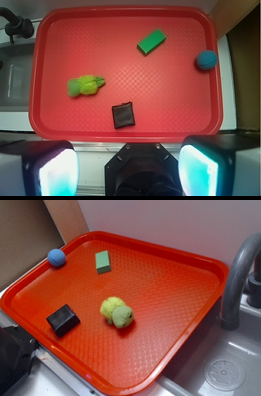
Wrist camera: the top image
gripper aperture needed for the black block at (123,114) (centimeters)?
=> roughly 4.2 cm
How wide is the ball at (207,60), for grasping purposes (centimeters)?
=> roughly 4.3 cm
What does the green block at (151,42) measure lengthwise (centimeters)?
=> roughly 6.9 cm
